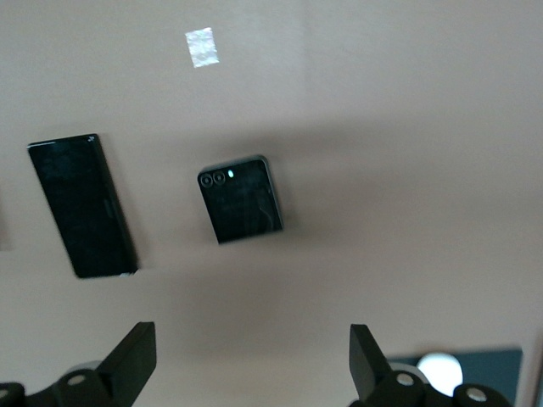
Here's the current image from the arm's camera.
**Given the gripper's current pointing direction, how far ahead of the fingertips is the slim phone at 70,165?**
17.4 cm.

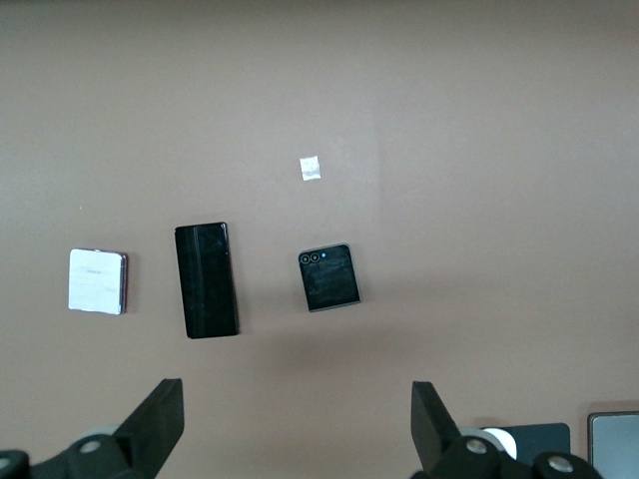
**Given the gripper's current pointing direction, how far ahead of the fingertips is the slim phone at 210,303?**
35.7 cm.

